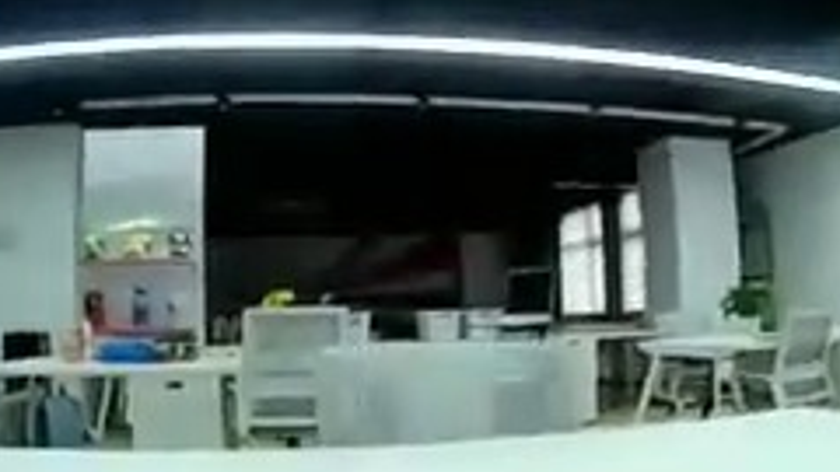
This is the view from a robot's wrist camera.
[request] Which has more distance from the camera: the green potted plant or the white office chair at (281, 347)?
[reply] green potted plant
